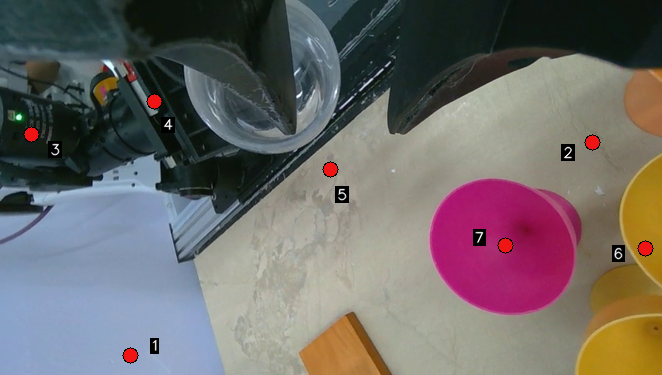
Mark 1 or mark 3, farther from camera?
Mark 1, I'd say.
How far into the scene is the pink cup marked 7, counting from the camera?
Its depth is about 28.4 centimetres.
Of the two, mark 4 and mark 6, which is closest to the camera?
Mark 6 is in front.
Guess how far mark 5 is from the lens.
Maybe 50.4 centimetres.
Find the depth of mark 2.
Estimated at 30.4 centimetres.
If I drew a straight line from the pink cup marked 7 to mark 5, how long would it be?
Just about 27.4 centimetres.
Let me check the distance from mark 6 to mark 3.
Best guess: 42.5 centimetres.
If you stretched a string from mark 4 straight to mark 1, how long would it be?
Roughly 54.6 centimetres.
